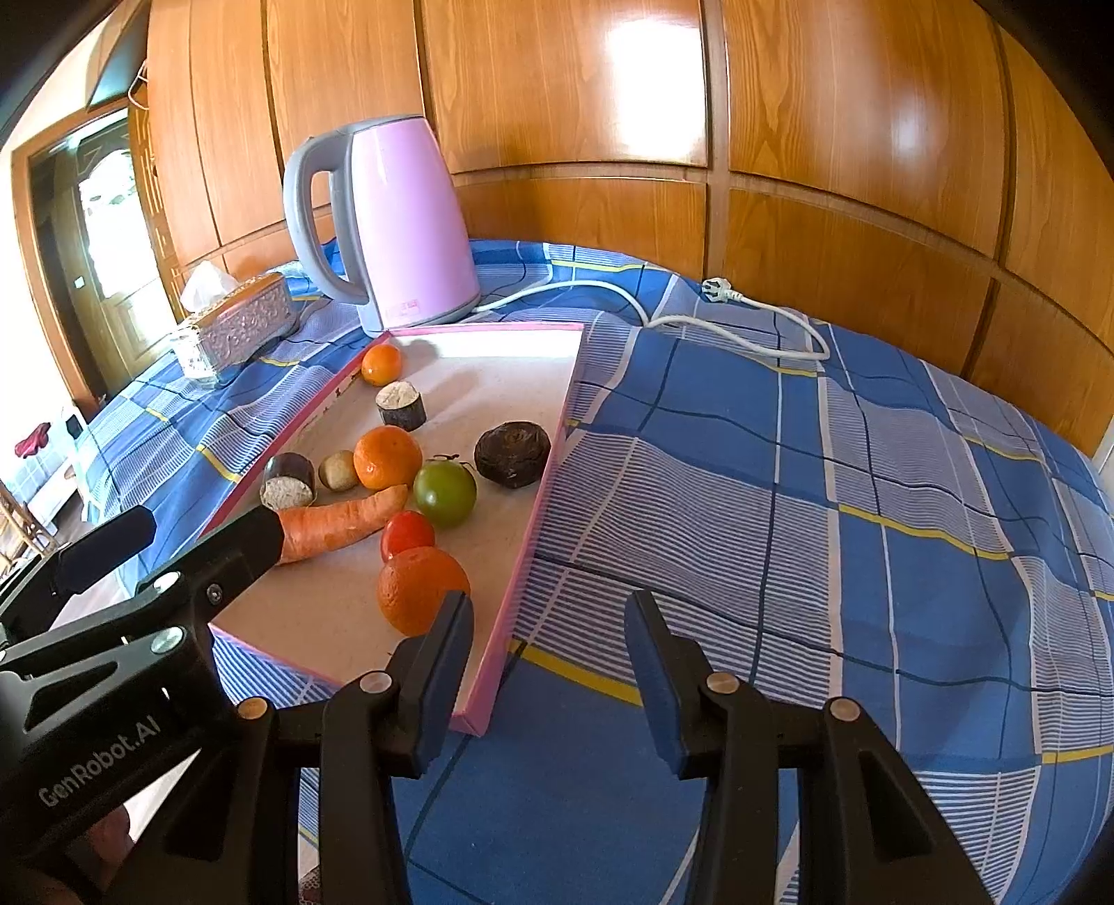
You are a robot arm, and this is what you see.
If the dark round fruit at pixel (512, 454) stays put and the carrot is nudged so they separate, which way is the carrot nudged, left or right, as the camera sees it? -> left
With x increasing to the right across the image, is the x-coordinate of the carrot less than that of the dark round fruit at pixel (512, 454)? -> yes
